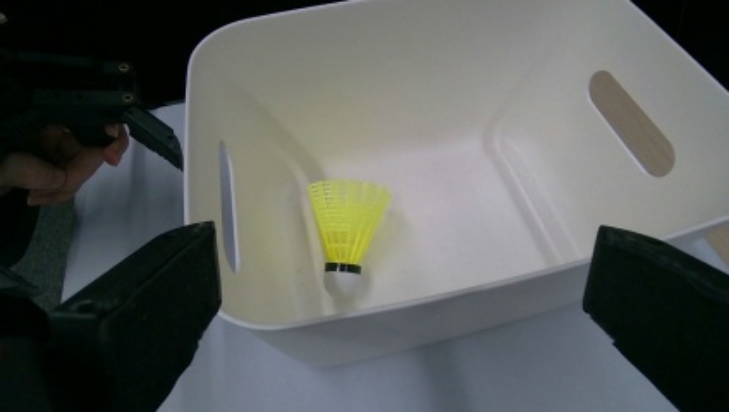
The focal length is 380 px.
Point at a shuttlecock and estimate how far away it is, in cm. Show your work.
Pixel: (348, 230)
Endpoints: (349, 181), (349, 296)
Span in the image = 296 − 181 = 115 px
True span ≈ 8.7 cm
Distance from the camera = focal length × true span / span in the image = 380 × 8.7 / 115 = 28.7 cm
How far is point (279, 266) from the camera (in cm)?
27.3
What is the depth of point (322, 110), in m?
0.288
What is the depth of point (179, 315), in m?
0.069
